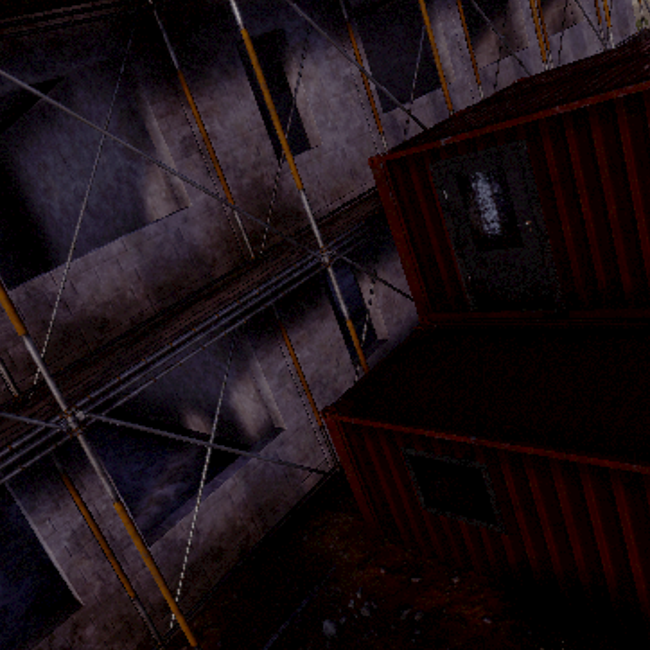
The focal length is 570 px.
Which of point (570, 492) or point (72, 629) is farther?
point (72, 629)

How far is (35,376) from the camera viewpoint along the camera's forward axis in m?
6.74

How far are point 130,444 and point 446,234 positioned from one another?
373 inches

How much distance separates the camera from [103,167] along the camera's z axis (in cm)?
1019

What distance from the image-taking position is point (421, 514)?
288 inches

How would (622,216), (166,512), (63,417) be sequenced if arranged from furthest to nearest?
(166,512)
(622,216)
(63,417)

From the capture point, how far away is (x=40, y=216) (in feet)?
42.8

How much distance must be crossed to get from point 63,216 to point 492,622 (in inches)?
437

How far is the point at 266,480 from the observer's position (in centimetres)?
941

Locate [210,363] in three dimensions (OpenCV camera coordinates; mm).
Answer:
(-2292, 756, 11143)

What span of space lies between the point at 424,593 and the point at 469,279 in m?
4.10

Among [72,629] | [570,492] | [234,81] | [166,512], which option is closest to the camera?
[570,492]

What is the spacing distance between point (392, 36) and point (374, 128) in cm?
898

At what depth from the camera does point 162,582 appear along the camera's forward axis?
607 cm

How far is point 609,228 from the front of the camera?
6.78 meters

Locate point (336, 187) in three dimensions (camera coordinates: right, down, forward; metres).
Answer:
(0.16, -2.53, 10.61)

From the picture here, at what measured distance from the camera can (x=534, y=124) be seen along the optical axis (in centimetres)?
673

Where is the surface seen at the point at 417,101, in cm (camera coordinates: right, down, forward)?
(188, -473, 1238)

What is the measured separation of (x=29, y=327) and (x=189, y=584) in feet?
14.6

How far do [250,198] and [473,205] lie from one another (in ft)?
11.4

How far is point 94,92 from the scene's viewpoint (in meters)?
9.23

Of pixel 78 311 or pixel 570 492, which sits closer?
pixel 570 492

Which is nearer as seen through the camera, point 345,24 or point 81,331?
point 81,331
